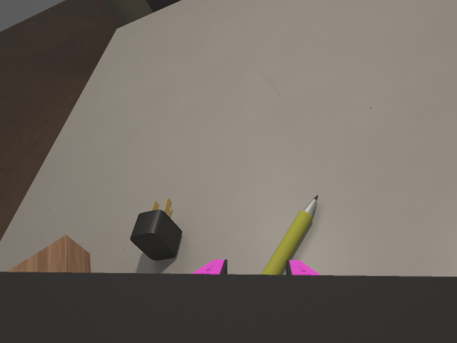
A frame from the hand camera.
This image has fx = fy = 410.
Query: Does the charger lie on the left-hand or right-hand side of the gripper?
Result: Left
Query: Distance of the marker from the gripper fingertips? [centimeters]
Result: Around 12.2 cm
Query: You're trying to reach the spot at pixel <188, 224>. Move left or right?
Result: Left
